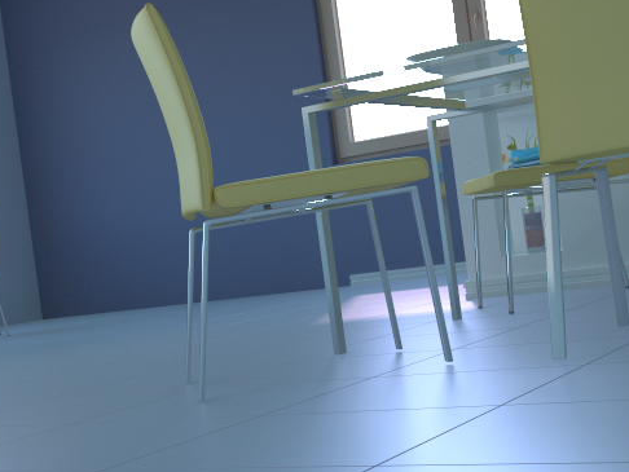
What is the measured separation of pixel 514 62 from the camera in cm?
229

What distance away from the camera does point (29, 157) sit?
26.1 ft

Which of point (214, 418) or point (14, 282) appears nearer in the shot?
point (214, 418)

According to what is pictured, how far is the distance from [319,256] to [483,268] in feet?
9.72

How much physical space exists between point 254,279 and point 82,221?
4.71ft

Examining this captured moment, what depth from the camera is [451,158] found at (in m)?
6.32

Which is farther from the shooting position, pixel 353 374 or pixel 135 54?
pixel 135 54

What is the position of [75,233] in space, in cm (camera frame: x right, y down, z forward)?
(-162, -2, 778)

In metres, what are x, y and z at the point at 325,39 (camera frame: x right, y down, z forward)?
(0.06, -1.15, 6.73)

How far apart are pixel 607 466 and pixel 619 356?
83 centimetres

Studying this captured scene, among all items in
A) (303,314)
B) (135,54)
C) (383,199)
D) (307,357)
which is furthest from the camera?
(135,54)

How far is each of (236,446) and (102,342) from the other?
2.87 meters

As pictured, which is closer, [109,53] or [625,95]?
[625,95]

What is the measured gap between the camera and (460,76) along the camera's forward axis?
235 centimetres

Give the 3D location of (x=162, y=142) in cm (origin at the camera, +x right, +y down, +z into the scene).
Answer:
(-97, -59, 735)

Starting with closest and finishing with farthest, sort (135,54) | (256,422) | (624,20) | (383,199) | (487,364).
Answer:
(256,422)
(624,20)
(487,364)
(383,199)
(135,54)

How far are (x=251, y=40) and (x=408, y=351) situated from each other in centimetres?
479

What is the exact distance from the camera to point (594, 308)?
287 cm

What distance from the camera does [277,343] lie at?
10.1 ft

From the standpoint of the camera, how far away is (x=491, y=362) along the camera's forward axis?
79.3 inches

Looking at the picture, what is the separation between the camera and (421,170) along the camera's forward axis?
6.76ft

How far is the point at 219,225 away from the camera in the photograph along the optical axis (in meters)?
2.35

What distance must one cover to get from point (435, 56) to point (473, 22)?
393cm
